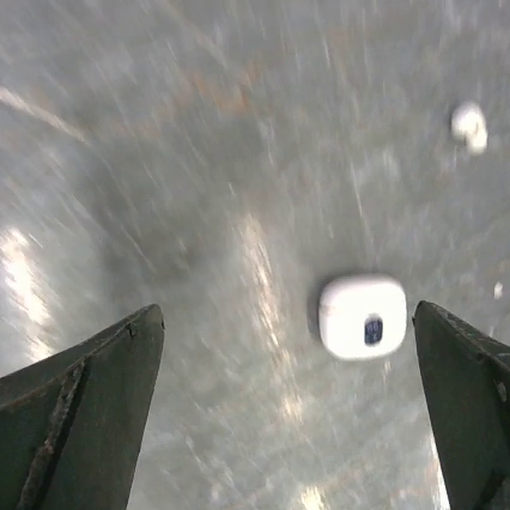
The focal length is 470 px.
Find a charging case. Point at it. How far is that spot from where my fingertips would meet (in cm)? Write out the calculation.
Where the fingertips would meet: pixel (288, 317), depth ≈ 14.9 cm
Charging case: pixel (363, 309), depth ≈ 26.3 cm
Forward = object depth - fingertip depth = 26.3 - 14.9 = 11.4 cm
Right of the fingertips ≈ 4.0 cm
Down from the fingertips ≈ 1.0 cm
Distance = √(forward² + right² + down²) = √(11.4² + 4.0² + 1.0²) = 12.1 cm
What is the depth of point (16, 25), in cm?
21.1
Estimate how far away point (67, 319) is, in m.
0.23
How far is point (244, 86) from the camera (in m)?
0.25
